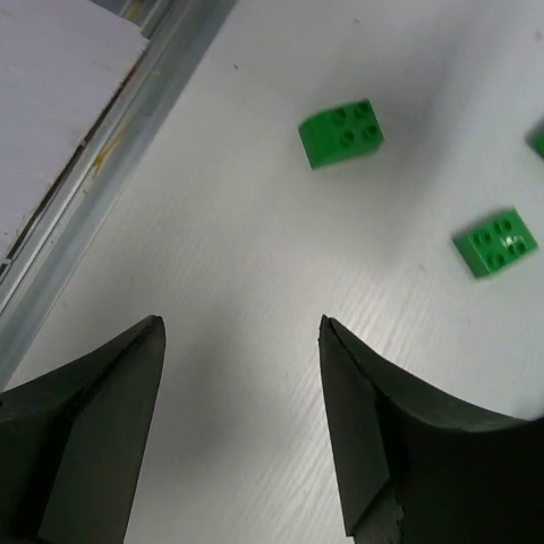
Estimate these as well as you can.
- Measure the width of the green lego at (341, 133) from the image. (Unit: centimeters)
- About 3.3 cm.
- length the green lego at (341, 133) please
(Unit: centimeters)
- About 4.9 cm.
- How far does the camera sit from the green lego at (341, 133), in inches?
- About 11.3 in.
